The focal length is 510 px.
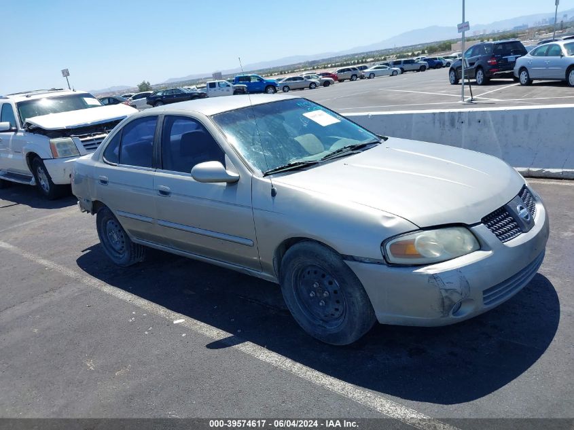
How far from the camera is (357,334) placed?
3363 millimetres

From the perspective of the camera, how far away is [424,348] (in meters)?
3.43

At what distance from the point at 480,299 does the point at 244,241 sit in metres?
1.74

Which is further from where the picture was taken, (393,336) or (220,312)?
(220,312)

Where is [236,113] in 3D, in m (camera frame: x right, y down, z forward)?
(-0.44, -0.88, 4.35)

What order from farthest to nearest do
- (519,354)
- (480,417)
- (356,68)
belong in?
(356,68) > (519,354) > (480,417)

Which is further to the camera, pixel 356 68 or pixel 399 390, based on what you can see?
pixel 356 68

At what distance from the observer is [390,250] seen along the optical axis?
9.97 ft

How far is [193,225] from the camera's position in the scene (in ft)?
14.0

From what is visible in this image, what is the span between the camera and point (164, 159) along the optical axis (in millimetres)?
4586

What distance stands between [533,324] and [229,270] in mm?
2858

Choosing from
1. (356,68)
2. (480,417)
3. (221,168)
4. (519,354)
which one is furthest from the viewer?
(356,68)

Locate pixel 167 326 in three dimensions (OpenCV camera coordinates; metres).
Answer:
(-1.00, 0.93, 4.21)

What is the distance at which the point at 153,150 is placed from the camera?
470cm

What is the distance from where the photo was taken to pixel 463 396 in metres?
2.90

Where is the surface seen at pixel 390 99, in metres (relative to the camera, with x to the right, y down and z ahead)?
(4.42, -4.91, 21.55)

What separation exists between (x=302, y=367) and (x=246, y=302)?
3.82 feet

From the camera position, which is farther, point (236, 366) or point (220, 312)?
point (220, 312)

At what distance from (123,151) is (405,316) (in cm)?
335

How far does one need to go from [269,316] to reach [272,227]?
904 millimetres

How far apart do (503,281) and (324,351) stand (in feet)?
4.18

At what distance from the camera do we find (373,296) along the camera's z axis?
3.18 meters

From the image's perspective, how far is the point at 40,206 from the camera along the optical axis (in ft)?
30.2
